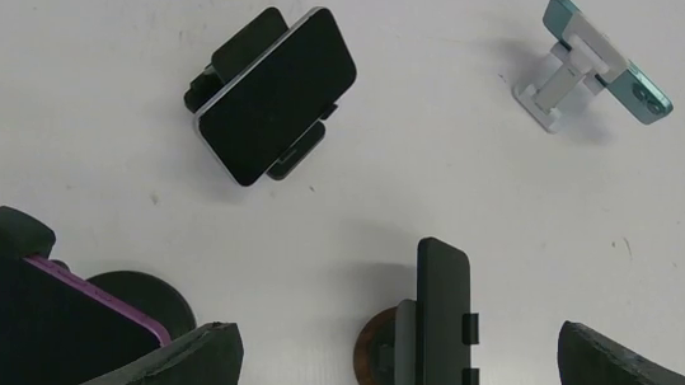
To make the black phone at (445,338)'s bounding box enclose the teal phone at (641,92) as well, do you extend it on the left or right side?
Answer: right
With a dark bar growing down from the image's top, would the teal phone at (641,92) stay uncovered longer than the black phone at (445,338)?
Answer: no
Are both of these false from the camera's view: 'the teal phone at (641,92) is right of the gripper' and 'the gripper is left of the teal phone at (641,92)'?
Answer: no
After a quarter turn clockwise of the image, which of the black phone at (445,338) or the teal phone at (641,92) lies closer to the right edge?
Answer: the teal phone
To extend this photo's scene beyond the dark-screened phone at (281,97), continuing away from the gripper, should I add canvas on the left or right edge?
Answer: left
